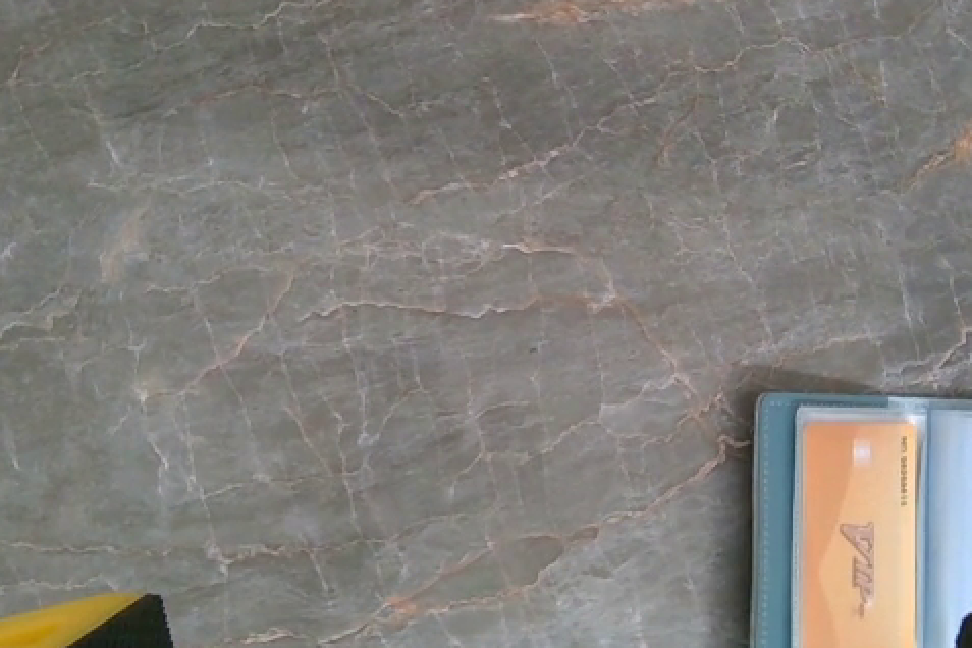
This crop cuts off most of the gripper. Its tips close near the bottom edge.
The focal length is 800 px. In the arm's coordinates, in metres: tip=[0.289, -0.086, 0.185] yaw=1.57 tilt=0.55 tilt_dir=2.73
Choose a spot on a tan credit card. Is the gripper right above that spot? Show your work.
Tan credit card: at (858, 463)
Spot straight below the gripper: (443, 468)
Error right in the image ≈ 0.143 m
Error up in the image ≈ -0.002 m
Image right, in the arm's axes = (cos(yaw), sin(yaw)) = (cos(1.57), sin(1.57)) = (0.001, 1.000)
Image up, in the arm's axes = (-sin(yaw), cos(yaw)) = (-1.000, 0.001)
Move = error right × image right + error up × image up = 0.143 × (0.001, 1.000) + (-0.002) × (-1.000, 0.001) = (0.002, 0.143) m
Target = tip + move = (0.289, -0.086) + (0.002, 0.143) = (0.291, 0.057) m
Length of the move = √(0.002² + 0.143²) = 0.143 m
Lined up (within 0.02 m)? 0.143 ≥ 0.02, so no
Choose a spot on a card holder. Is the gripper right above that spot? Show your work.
Card holder: at (881, 549)
Spot straight below the gripper: (443, 468)
Error right in the image ≈ 0.153 m
Error up in the image ≈ -0.033 m
Image right, in the arm's axes = (cos(yaw), sin(yaw)) = (cos(1.57), sin(1.57)) = (0.001, 1.000)
Image up, in the arm's axes = (-sin(yaw), cos(yaw)) = (-1.000, 0.001)
Move = error right × image right + error up × image up = 0.153 × (0.001, 1.000) + (-0.033) × (-1.000, 0.001) = (0.033, 0.153) m
Target = tip + move = (0.289, -0.086) + (0.033, 0.153) = (0.322, 0.067) m
Length of the move = √(0.033² + 0.153²) = 0.157 m
Lined up (within 0.02 m)? 0.157 ≥ 0.02, so no
